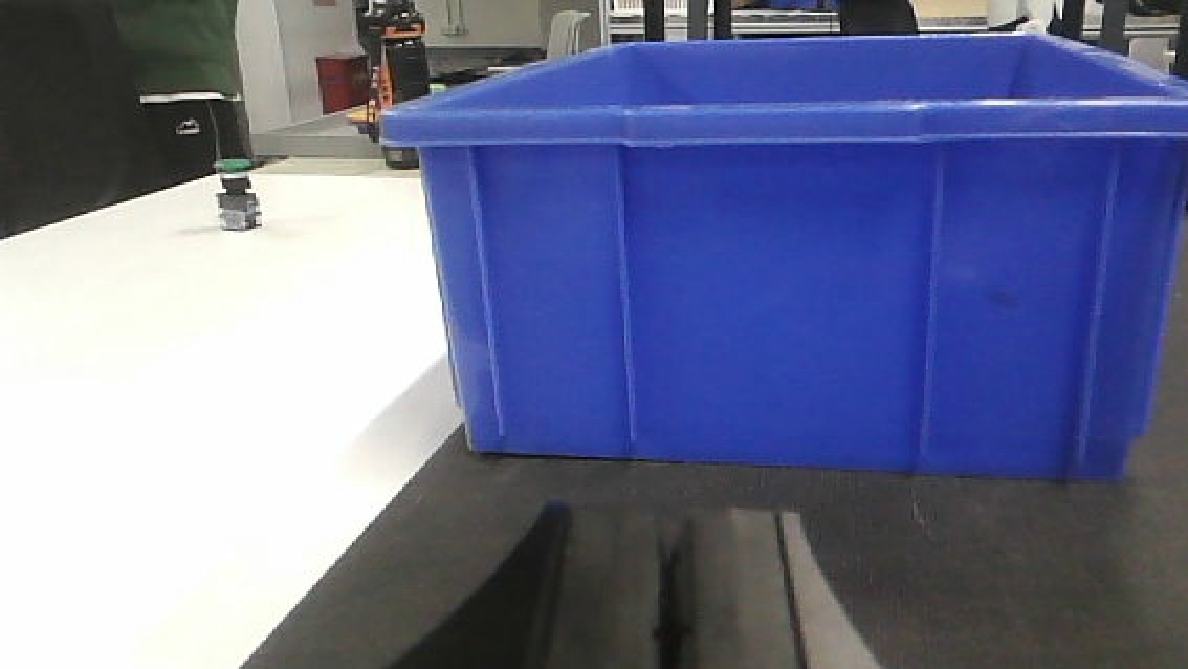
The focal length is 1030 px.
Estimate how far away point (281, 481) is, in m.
0.529
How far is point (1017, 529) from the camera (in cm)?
43.7
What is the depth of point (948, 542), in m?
0.426
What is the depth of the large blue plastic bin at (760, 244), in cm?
43.9
